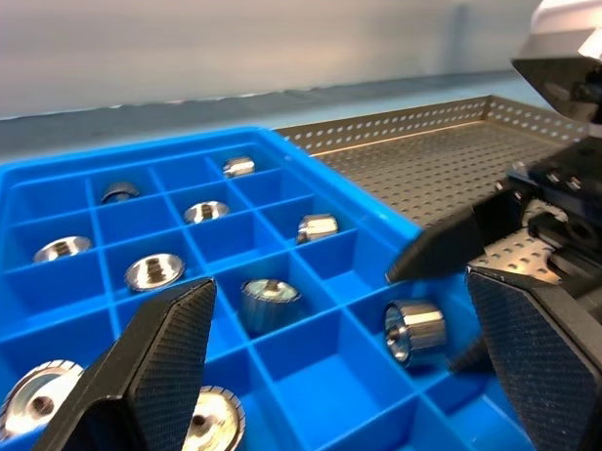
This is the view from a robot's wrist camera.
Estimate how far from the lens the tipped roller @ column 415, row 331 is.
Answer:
Measured from the camera, the tipped roller @ column 415, row 331 is 18.4 cm away.
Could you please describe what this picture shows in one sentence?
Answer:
A blue tray divided into compartments holds shiny metal cylindrical parts, with dark gripper fingers in the foreground and a perforated metal tray behind it.
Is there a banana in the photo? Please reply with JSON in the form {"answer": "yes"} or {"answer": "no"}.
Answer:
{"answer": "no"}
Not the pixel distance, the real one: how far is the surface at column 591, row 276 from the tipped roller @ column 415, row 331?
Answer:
Between the surface at column 591, row 276 and the tipped roller @ column 415, row 331, the distance is 7.8 cm.
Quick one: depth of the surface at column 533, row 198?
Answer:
Looking through the camera, the surface at column 533, row 198 is about 17.4 cm away.
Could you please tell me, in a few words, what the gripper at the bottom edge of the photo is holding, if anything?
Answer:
Nothing between its fingers
